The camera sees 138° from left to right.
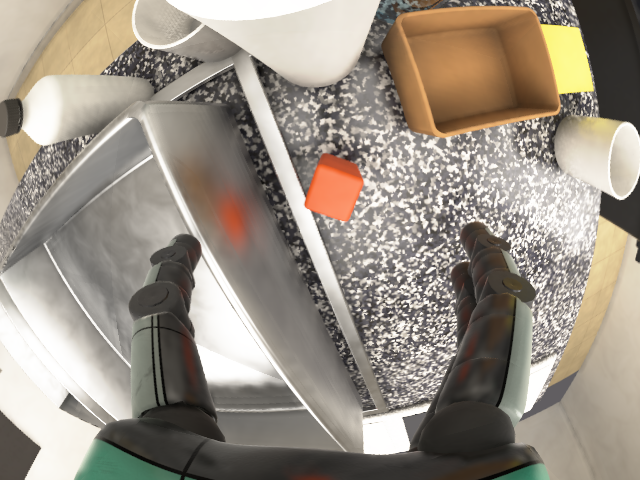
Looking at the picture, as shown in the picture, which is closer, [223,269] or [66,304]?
[223,269]

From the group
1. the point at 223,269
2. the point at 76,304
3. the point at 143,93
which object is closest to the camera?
the point at 223,269

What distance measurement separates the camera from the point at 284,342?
0.213 metres

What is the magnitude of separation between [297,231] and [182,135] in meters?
0.172

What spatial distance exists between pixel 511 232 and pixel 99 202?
0.557 m

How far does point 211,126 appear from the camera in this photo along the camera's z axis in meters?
0.190

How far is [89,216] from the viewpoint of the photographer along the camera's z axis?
11.62 inches

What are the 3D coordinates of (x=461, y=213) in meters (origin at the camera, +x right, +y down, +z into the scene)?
(0.161, -0.030, 0.274)

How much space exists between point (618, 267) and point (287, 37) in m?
2.877

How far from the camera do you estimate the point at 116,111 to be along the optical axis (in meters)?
0.181

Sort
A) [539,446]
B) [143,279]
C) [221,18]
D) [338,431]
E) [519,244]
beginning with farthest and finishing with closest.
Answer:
[539,446]
[143,279]
[519,244]
[338,431]
[221,18]

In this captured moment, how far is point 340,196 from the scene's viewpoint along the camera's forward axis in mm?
199

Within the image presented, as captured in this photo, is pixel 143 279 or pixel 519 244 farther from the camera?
pixel 143 279

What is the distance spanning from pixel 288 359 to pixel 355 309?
15.1cm

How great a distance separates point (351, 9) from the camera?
0.067 m

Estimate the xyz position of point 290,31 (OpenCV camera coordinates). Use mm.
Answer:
(-10, -73, 73)

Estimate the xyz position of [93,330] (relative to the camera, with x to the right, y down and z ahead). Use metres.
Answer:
(-0.481, 0.192, 0.399)

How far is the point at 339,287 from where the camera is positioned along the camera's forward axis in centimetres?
31.2

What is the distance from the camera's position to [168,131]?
0.134 m

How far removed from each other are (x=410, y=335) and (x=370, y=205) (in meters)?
0.209

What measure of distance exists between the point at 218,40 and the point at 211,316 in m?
0.339

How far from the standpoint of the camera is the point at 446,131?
174mm

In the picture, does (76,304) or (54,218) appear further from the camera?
(76,304)
